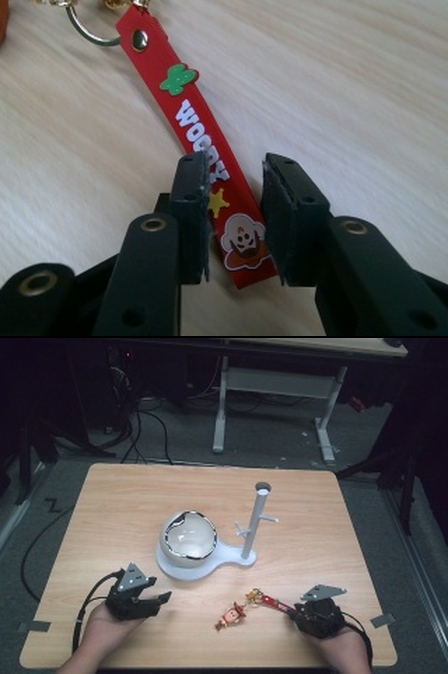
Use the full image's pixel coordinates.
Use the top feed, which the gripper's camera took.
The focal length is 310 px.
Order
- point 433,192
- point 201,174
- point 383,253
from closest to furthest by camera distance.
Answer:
point 383,253
point 201,174
point 433,192

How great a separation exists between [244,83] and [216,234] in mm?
74

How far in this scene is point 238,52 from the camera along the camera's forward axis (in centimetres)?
14.4

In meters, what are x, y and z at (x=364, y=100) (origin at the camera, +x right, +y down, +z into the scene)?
(0.063, -0.031, 0.139)

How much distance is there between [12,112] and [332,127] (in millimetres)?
144

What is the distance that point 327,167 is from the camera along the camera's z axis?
0.13m

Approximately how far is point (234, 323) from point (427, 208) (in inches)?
3.59

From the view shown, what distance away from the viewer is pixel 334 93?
0.14 metres

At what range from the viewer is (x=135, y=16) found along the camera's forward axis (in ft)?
0.39

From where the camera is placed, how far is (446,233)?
0.13 metres

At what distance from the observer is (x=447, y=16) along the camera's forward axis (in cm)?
14.7

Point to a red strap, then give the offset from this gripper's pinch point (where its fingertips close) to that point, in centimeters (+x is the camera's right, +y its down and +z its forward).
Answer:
(195,120), offset (-1.4, -2.4, -0.3)

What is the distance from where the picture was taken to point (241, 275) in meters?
0.10

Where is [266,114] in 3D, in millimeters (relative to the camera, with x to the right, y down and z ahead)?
(19, -24, 137)

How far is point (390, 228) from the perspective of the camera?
0.13 meters

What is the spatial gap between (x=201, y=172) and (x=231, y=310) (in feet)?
0.20

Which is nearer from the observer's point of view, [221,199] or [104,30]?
[221,199]

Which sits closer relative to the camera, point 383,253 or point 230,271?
point 383,253
